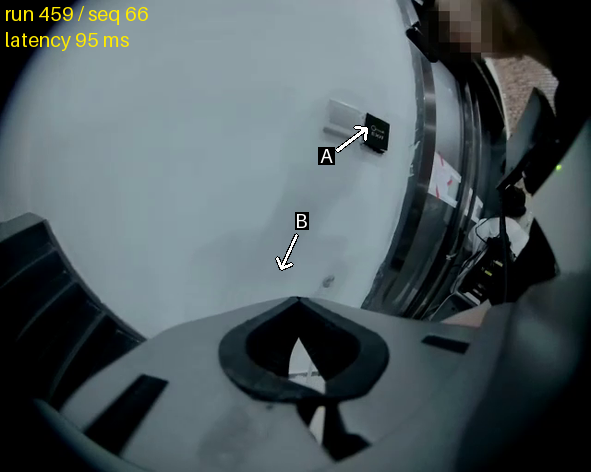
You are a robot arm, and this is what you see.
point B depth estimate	15.5 inches
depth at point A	11.1 inches
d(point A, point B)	17.7 inches
